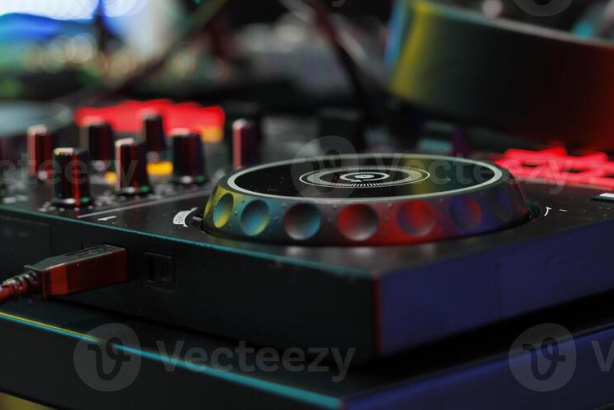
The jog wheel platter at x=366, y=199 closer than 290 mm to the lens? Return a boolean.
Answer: false
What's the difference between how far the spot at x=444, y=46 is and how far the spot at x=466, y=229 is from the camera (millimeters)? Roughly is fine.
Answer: The gap is 180 mm.
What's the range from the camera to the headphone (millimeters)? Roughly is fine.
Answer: 853 mm or so.
